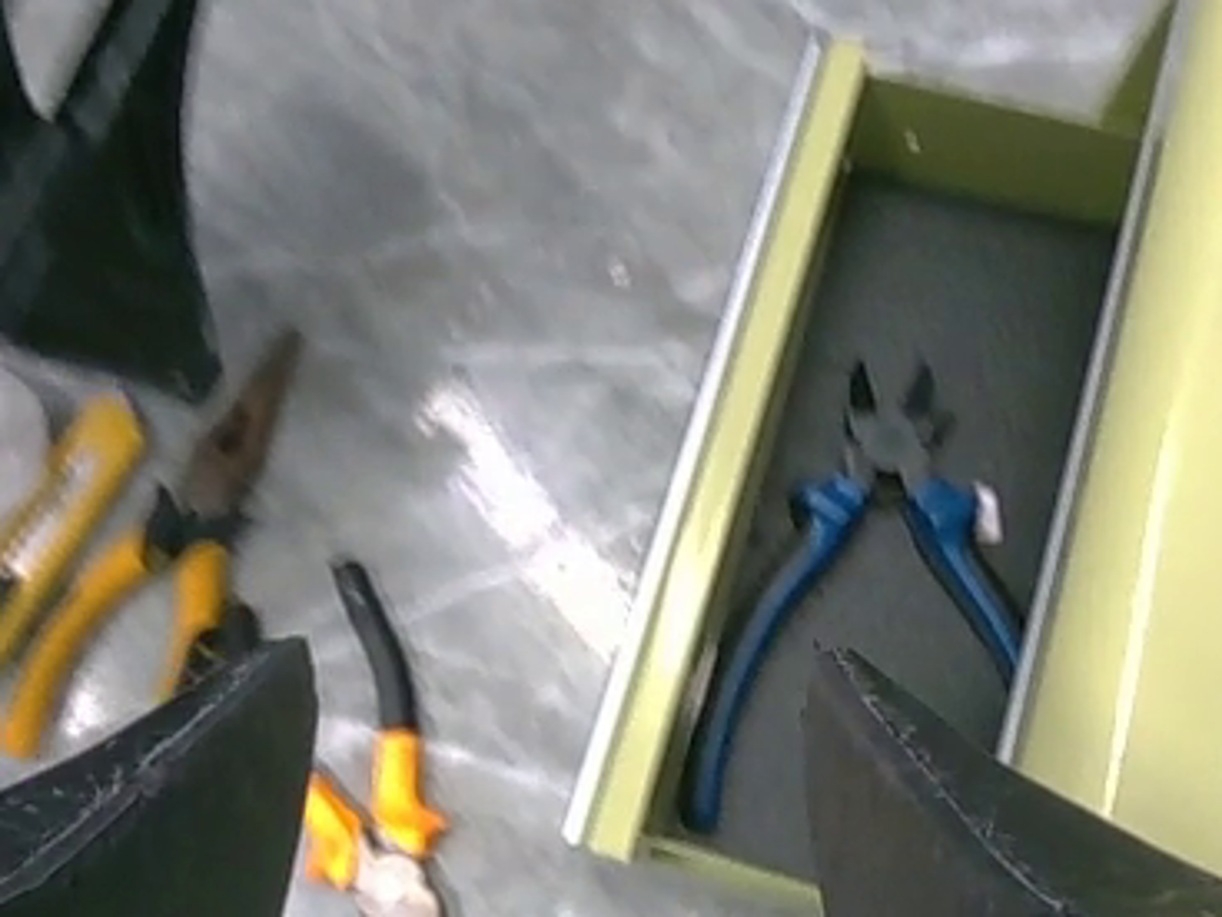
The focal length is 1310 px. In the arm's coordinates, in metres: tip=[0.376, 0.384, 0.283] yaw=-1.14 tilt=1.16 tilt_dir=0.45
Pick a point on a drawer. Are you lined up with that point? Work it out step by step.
Drawer: at (679, 556)
Going straight down, the gripper lands at: (628, 798)
Offset right in the picture ≈ 0.014 m
Offset up in the picture ≈ 0.062 m
Picture right, in the arm's axes = (cos(yaw), sin(yaw)) = (cos(-1.14), sin(-1.14)) = (0.418, -0.909)
Picture up, in the arm's axes = (-sin(yaw), cos(yaw)) = (0.909, 0.418)
Move = offset right · picture right + offset up · picture up = 0.014 · (0.418, -0.909) + 0.062 · (0.909, 0.418) = (0.062, 0.013) m
Target = tip + move = (0.376, 0.384) + (0.062, 0.013) = (0.438, 0.397) m
Length of the move = √(0.062² + 0.013²) = 0.063 m
Lined up (within 0.02 m)? 0.063 ≥ 0.02, so no
